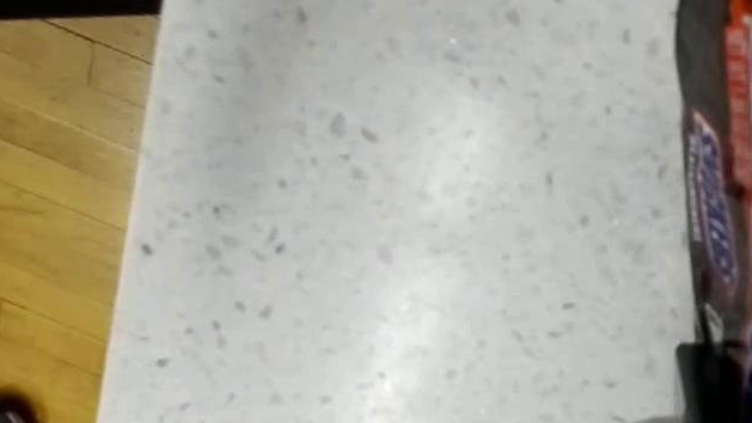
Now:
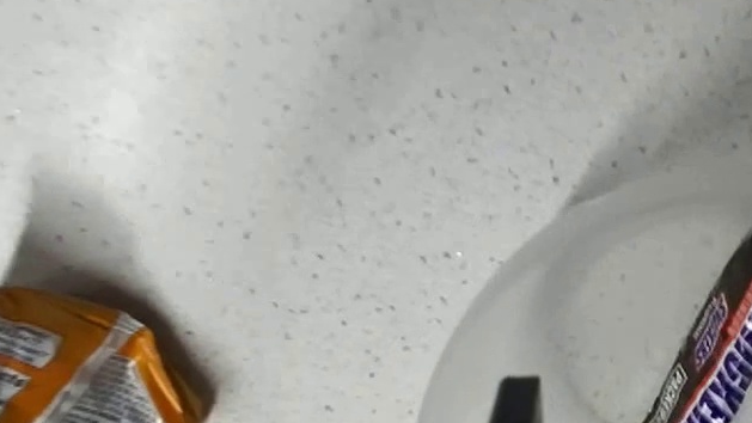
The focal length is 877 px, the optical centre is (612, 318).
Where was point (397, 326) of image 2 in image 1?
out of view
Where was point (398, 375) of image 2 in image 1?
out of view
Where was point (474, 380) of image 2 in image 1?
out of view
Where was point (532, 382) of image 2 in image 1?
on the gripper
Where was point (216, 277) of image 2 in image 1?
out of view
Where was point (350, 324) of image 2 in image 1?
out of view
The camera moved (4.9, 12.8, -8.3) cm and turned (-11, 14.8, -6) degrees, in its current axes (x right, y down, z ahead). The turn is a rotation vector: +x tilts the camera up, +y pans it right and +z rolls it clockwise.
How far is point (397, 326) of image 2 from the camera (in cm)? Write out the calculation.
In image 1: out of view, so can't triangulate
Depth ≈ 33.7 cm
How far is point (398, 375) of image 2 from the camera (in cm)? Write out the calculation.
In image 1: out of view, so can't triangulate
Depth ≈ 34.7 cm
